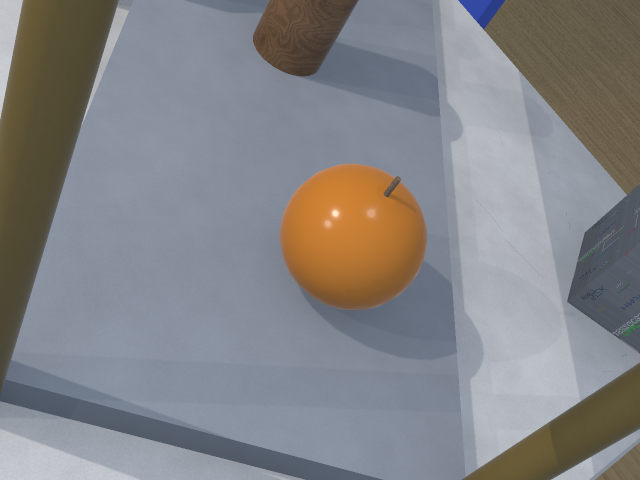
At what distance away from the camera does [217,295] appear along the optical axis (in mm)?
316

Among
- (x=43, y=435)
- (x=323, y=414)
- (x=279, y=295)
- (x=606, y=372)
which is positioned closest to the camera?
(x=43, y=435)

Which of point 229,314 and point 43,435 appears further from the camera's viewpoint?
point 229,314

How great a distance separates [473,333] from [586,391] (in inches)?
2.79

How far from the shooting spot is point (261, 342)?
0.311 meters

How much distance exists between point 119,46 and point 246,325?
16.4 centimetres

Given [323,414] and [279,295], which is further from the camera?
[279,295]

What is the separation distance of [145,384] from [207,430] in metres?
0.028

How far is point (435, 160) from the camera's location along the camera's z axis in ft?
1.445

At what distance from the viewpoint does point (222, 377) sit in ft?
0.963

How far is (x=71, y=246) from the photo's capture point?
0.982 feet

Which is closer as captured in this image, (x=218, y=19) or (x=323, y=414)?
(x=323, y=414)

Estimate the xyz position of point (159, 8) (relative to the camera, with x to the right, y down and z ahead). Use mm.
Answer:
(-87, -126, 413)

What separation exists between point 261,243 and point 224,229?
1.8cm

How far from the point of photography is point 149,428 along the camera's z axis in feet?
0.909

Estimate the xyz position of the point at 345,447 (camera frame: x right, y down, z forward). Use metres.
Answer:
(0.010, 0.081, 0.299)

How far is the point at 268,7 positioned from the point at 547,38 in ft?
8.967

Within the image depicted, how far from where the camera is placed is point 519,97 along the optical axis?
0.564 m

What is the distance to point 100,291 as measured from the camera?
293 mm

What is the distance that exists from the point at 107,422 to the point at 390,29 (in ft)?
1.096

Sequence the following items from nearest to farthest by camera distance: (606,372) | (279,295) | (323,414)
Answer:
(323,414)
(279,295)
(606,372)

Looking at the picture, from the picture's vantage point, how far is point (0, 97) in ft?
1.149

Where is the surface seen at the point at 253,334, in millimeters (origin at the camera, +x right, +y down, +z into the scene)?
(-27, 39, 312)
